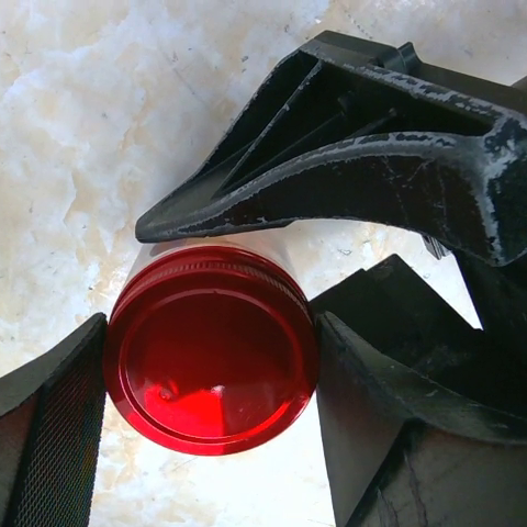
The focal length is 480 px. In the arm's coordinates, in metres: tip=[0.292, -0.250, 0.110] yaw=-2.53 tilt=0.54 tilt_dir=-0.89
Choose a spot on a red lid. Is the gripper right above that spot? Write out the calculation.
Red lid: at (210, 346)
Where the gripper would land: (213, 325)
Gap right in the picture ≈ 0.000 m
Gap up in the picture ≈ 0.003 m
Picture right, in the arm's axes = (cos(yaw), sin(yaw)) = (cos(-2.53), sin(-2.53)) = (-0.819, -0.574)
Picture up, in the arm's axes = (-sin(yaw), cos(yaw)) = (0.574, -0.819)
Move = gap right × picture right + gap up × picture up = 0.000 × (-0.819, -0.574) + 0.003 × (0.574, -0.819) = (0.002, -0.002) m
New position = tip + move = (0.292, -0.250) + (0.002, -0.002) = (0.294, -0.252) m
Length of the move = √(0.002² + (-0.002)²) = 0.003 m
Lined up (within 0.02 m)? 0.003 < 0.02, so yes
